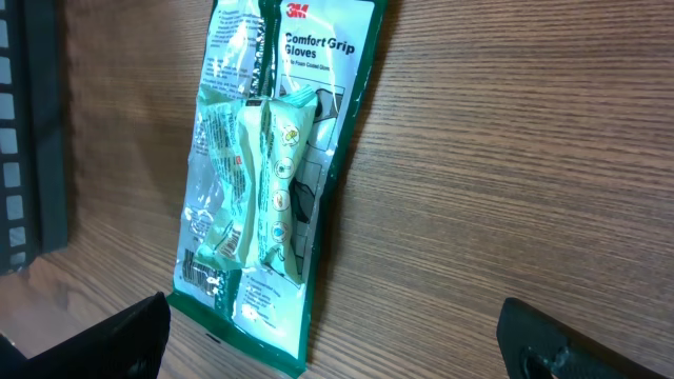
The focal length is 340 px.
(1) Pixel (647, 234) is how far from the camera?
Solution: 146 millimeters
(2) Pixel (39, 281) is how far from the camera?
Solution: 492 millimeters
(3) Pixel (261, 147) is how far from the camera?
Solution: 205 millimeters
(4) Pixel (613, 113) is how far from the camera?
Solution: 148 millimeters
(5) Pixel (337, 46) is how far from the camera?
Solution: 193 millimeters
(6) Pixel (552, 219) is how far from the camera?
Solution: 163 millimeters
